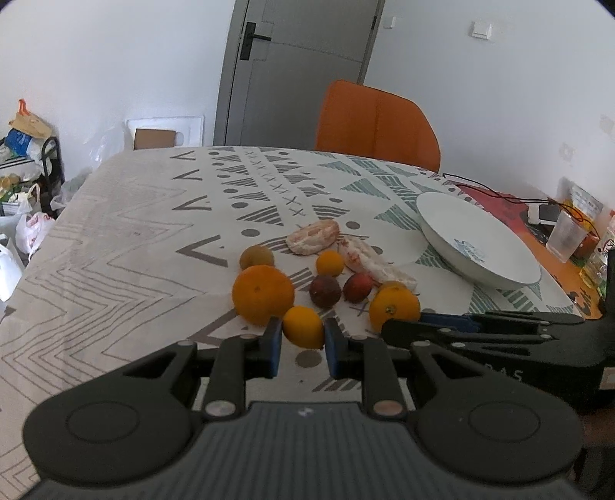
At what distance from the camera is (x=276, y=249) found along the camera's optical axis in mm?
265

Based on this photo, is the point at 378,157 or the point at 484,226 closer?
the point at 484,226

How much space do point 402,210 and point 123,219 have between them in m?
0.362

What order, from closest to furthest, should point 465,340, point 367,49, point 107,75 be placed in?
point 465,340
point 107,75
point 367,49

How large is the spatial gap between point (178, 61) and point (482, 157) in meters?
1.551

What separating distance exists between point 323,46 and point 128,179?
1.574m

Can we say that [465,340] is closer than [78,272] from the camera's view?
Yes

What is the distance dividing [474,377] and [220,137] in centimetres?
172.1

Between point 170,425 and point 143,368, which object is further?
point 143,368

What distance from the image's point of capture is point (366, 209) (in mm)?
362

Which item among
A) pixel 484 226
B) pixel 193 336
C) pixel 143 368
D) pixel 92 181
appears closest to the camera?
pixel 143 368

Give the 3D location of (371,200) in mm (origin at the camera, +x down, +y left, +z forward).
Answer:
(-81, -94, 396)

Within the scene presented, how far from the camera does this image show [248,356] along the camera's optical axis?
9.6cm

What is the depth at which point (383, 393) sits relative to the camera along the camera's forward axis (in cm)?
6.3

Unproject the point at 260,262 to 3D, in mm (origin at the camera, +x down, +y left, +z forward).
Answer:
(4, 36, 225)

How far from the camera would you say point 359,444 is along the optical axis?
0.149 feet

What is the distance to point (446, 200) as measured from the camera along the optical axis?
39.7cm

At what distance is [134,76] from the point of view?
110.4cm

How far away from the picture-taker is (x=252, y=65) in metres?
1.314

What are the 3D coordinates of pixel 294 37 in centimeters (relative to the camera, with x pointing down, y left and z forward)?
(-124.9, 6.1, 127.0)

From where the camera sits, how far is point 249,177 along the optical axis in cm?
38.2

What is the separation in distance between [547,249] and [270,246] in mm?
636

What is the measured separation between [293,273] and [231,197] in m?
0.136
